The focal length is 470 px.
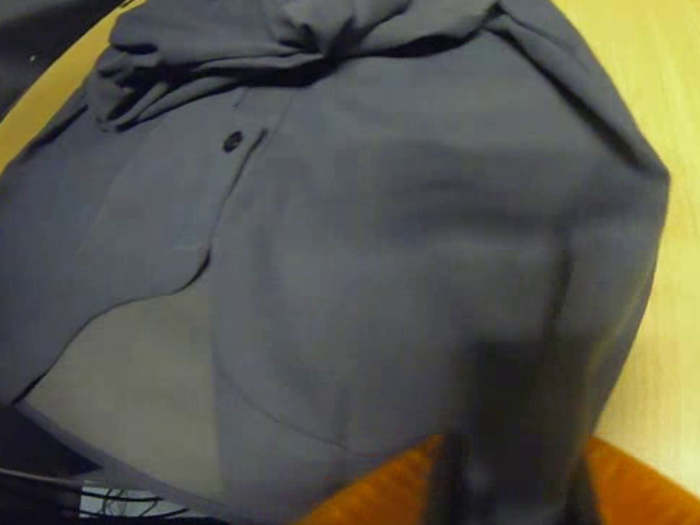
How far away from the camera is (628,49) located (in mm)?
221

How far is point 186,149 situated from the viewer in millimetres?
278

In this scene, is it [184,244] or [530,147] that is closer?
[530,147]

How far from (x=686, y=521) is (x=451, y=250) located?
0.438 ft

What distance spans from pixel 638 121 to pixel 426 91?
0.377 feet

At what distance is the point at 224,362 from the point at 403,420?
0.261ft

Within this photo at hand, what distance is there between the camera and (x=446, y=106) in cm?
22.5

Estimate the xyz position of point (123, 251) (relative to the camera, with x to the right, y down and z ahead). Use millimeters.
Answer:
(-135, -6, 249)

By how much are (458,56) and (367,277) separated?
16.8 cm

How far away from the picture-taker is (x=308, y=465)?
150mm

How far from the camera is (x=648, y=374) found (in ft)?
0.424

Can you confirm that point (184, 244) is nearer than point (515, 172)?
No

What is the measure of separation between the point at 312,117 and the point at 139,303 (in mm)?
146

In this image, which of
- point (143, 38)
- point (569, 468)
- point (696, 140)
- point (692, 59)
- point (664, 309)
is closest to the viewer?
point (569, 468)

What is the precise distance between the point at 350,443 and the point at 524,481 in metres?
0.060

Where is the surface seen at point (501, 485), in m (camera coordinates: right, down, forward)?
(0.040, 0.077, 0.120)

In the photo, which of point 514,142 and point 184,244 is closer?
point 514,142

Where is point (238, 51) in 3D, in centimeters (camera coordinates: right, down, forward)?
(-7.8, -14.2, 25.6)

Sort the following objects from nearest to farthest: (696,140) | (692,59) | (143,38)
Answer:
(696,140)
(692,59)
(143,38)

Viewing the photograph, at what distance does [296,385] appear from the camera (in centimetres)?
16.9

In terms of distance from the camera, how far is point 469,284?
6.49 inches

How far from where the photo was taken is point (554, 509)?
10.7cm

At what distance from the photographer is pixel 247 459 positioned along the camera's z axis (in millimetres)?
159
